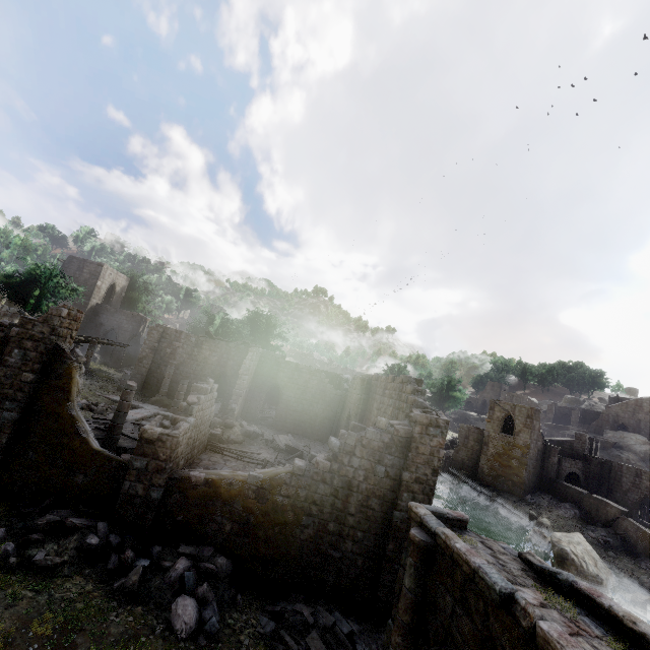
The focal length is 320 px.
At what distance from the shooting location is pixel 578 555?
25.5m

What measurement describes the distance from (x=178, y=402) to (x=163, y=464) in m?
10.7

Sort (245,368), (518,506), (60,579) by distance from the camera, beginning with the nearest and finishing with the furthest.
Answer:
1. (60,579)
2. (245,368)
3. (518,506)

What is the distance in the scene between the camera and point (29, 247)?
5106cm

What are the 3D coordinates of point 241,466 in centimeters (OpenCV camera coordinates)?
(-460, 777, 1783)

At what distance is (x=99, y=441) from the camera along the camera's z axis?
15219mm

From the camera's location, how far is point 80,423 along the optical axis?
1195 centimetres

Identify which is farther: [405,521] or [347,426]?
[347,426]

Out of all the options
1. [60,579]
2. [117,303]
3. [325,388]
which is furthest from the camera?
[117,303]

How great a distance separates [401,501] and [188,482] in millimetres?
7871

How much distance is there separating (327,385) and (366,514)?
20013mm

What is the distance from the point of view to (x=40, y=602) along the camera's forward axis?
8.15 meters

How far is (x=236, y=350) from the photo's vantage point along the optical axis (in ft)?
105

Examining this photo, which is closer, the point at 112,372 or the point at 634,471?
the point at 112,372

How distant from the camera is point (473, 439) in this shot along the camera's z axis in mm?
48625

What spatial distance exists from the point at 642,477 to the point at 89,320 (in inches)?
2681

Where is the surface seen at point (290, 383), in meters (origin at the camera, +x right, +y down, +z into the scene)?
(-3.34, 5.74, 31.94)

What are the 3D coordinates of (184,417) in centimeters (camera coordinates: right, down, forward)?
(-560, 370, 1293)

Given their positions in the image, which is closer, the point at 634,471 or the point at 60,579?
the point at 60,579

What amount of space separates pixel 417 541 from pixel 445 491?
4016cm

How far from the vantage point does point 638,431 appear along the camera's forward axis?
65375 millimetres

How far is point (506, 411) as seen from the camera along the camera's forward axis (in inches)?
1764

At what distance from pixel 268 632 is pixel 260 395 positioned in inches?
876
